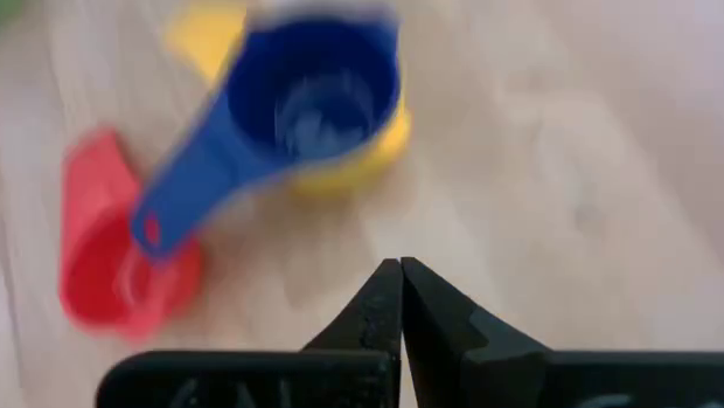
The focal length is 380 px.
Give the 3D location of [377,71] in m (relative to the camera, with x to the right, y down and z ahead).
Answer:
(0.007, -0.058, 0.168)

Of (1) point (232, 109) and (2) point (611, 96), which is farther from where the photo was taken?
(2) point (611, 96)

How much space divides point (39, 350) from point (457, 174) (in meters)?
0.226

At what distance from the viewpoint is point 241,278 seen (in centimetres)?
18.6

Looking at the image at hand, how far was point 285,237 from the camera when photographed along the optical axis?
0.190 m

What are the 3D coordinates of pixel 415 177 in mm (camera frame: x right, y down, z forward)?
(26, -13, 191)

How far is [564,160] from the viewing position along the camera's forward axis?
0.185 meters

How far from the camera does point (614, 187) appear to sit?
7.03 inches

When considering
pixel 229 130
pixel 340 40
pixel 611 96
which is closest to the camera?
pixel 229 130

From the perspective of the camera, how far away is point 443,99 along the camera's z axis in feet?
0.663

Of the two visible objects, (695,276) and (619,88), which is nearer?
(695,276)

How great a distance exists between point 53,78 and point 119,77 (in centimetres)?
4.6

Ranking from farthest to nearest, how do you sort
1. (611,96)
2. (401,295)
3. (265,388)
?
(611,96), (401,295), (265,388)

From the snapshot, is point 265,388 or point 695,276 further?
point 695,276

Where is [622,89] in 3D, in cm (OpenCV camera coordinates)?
(13.2, -5.8, 19.2)

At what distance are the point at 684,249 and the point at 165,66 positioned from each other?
289 millimetres

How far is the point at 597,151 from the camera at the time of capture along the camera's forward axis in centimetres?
18.5

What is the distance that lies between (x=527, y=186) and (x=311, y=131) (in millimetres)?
108

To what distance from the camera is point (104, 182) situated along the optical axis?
0.600 feet

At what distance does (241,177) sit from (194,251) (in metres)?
0.064

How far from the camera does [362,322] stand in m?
0.068

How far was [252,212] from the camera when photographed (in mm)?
196

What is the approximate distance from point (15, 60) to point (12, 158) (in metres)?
0.071
